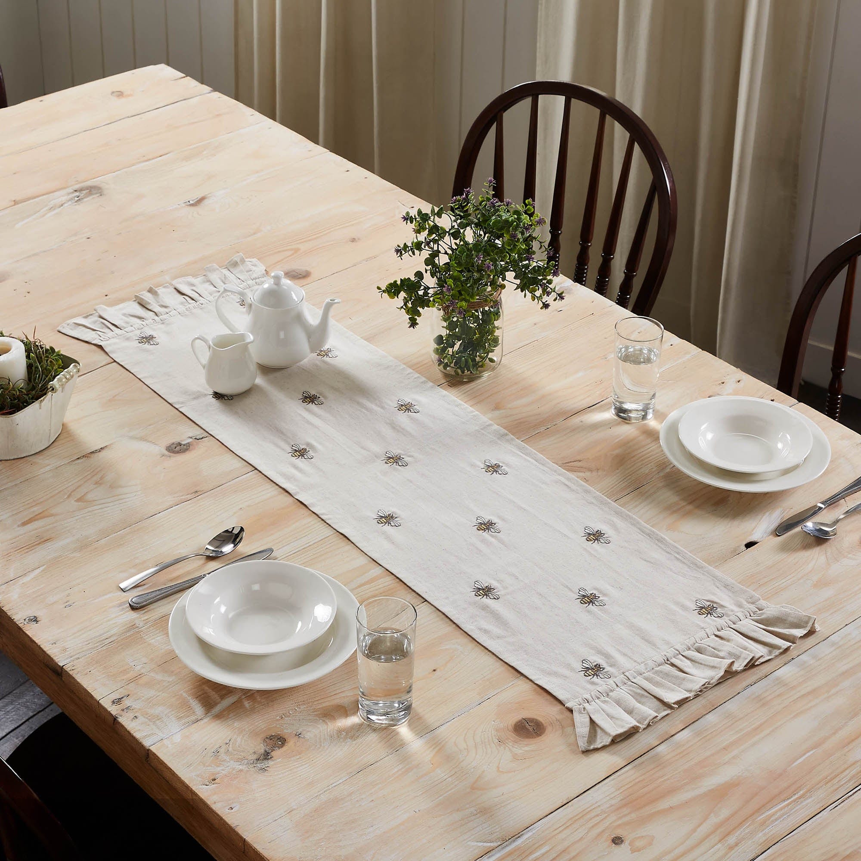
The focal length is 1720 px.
Input: Guess how far the stacked plate and bowl at (263,626) is from the lens.
A. 1.37 m
B. 0.88 m
C. 2.13 m
Output: C
Input: Depth of the white dinner plate at (267,664) from the viewer?
A. 7.43 m
B. 3.93 m
C. 2.08 m
Output: C
Input: Tell me which of the embroidered bee table runner at (463,513) and the clear glass tumbler at (385,659) sits nearer to the lens.
A. the clear glass tumbler
B. the embroidered bee table runner
Output: A
Input: How far from the camera would you say the silver knife at (187,583) is?
A. 0.79 m
B. 1.31 m
C. 2.19 m
D. 3.65 m
Output: C
Input: Estimate depth: the silver spoon at (208,550).
A. 9.12 m
B. 4.52 m
C. 2.24 m
D. 1.11 m
Output: C
Input: how far apart the embroidered bee table runner at (463,513) and the silver spoon at (208,550)
A. 0.35 m
B. 2.76 m
C. 0.70 m
D. 1.39 m
Output: A
Input: Estimate depth: the point at (833,506).
A. 1.08 m
B. 2.34 m
C. 0.23 m
D. 0.50 m
Output: B
